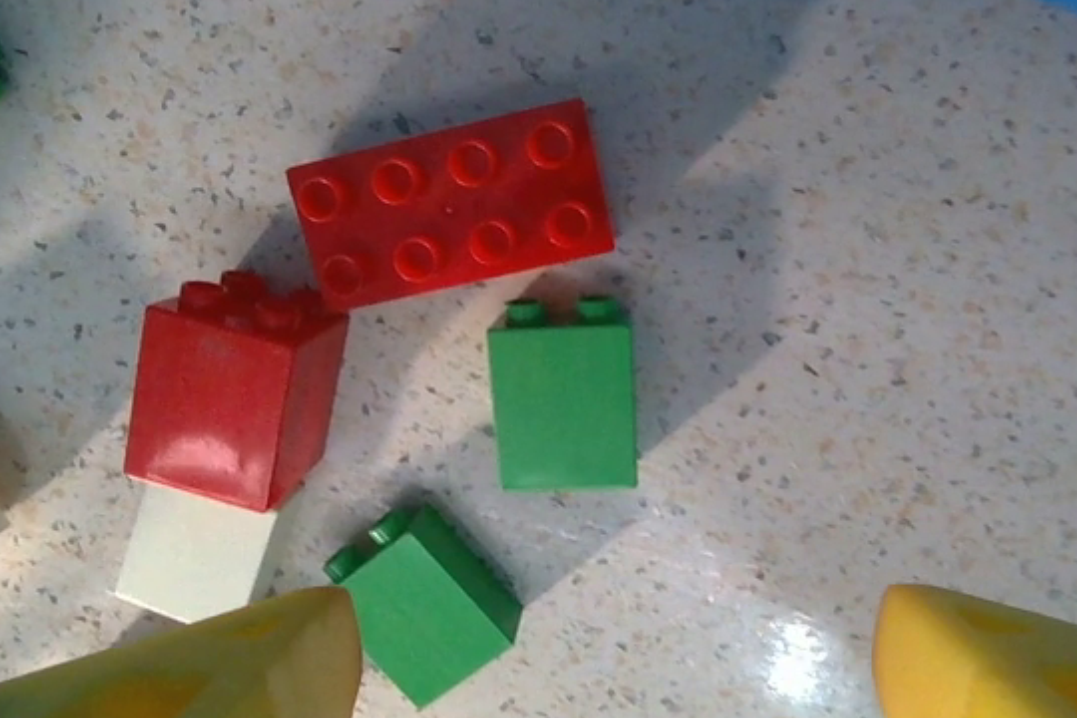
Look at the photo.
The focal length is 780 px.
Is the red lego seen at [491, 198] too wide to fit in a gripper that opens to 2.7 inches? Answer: No
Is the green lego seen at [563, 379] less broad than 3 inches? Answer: Yes
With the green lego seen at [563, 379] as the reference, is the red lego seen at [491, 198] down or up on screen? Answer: Up
